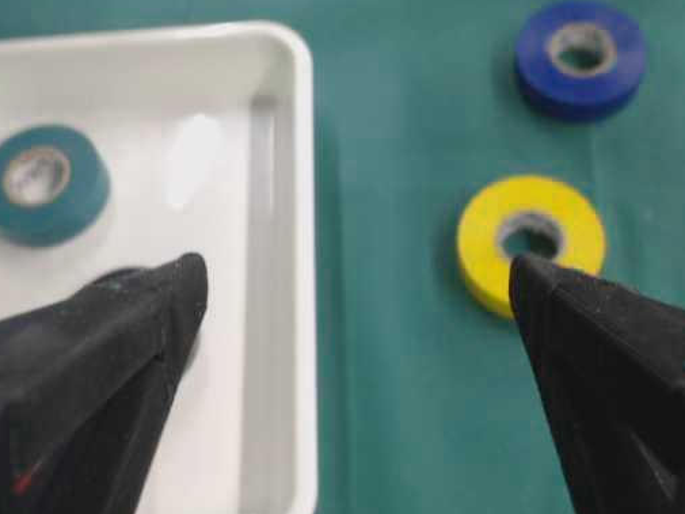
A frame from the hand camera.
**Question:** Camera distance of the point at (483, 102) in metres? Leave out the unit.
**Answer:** 0.505

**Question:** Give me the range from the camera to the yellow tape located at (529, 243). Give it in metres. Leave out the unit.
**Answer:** 0.463

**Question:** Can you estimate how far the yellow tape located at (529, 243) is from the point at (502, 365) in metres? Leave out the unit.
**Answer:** 0.070

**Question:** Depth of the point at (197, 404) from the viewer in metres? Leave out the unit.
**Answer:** 0.439

